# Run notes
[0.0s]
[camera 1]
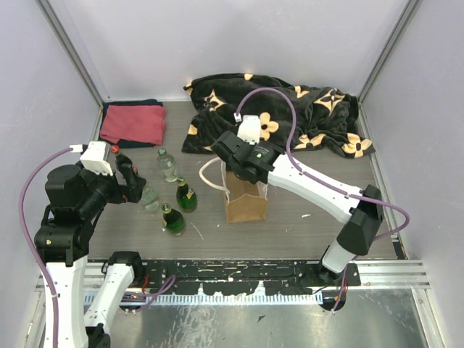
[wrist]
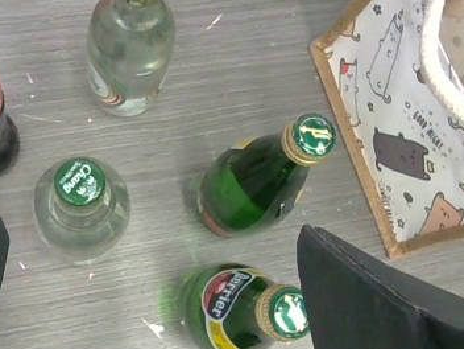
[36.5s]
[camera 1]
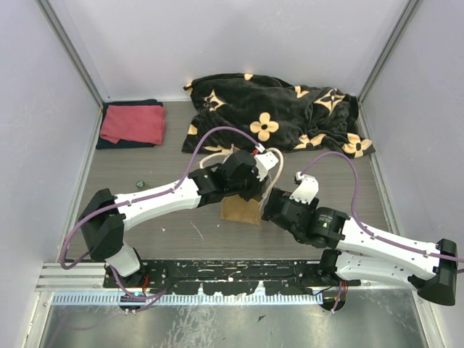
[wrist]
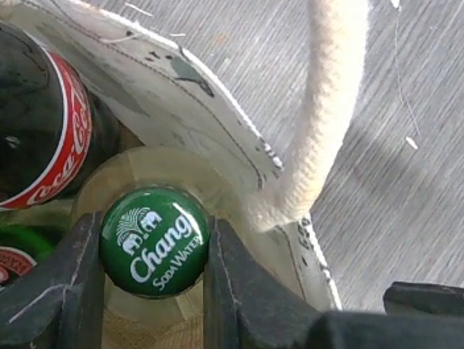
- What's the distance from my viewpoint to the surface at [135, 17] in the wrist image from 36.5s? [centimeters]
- approximately 29.1 cm
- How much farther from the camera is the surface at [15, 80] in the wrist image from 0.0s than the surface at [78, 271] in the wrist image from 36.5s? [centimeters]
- 34.5 cm
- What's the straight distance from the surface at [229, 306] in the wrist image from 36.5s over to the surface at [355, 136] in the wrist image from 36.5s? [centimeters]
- approximately 23.1 cm
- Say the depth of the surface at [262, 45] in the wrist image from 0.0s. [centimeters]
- approximately 51.7 cm
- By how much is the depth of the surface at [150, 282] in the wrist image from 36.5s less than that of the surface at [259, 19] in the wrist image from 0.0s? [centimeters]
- 40.4 cm
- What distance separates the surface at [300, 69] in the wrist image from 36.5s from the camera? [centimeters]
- approximately 30.0 cm
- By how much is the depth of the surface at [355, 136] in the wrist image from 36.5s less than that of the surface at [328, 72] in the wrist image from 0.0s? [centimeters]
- 21.8 cm
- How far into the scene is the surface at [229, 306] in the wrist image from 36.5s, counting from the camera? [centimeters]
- approximately 8.7 cm
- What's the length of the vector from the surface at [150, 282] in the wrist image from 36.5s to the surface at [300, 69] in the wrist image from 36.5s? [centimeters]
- approximately 20.7 cm
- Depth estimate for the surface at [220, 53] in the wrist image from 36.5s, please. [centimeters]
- approximately 29.5 cm
